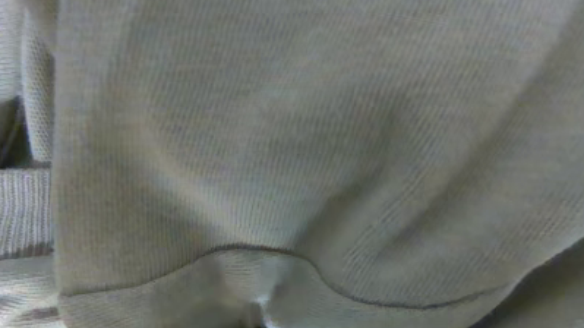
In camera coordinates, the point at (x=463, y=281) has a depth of 0.064 m.
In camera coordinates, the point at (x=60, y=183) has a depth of 0.071 m.
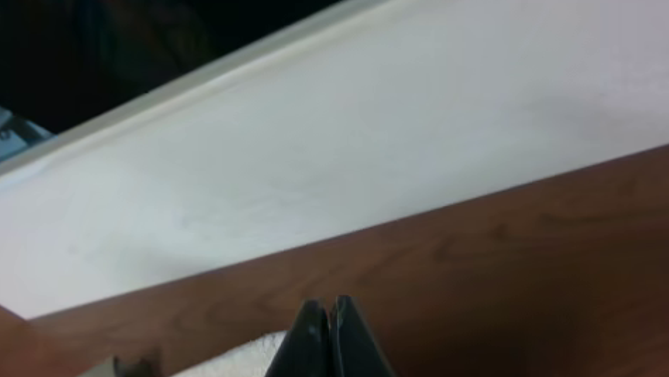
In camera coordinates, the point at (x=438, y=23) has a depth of 0.541 m.
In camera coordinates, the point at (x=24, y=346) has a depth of 1.081 m.
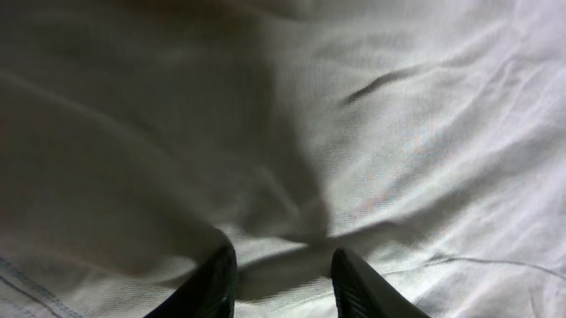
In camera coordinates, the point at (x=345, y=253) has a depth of 0.086 m.
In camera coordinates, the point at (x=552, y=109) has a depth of 0.110 m.
